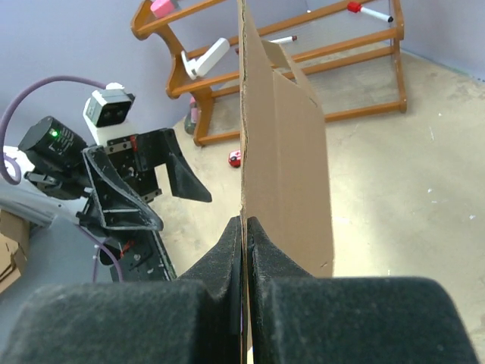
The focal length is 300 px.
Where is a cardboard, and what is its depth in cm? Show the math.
Position in the image: (14, 227)
Endpoints: (14, 215), (14, 280)
Size in pixels = 280 - 215 = 65 px
Physical size ≈ 18.1 cm
Depth = focal length × physical size / size in pixels = 300 × 18.1 / 65 = 83.5 cm
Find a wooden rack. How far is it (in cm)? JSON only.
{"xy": [145, 26], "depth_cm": 59.5}
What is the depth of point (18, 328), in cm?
3.2
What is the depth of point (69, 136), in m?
0.391
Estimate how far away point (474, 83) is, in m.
0.562
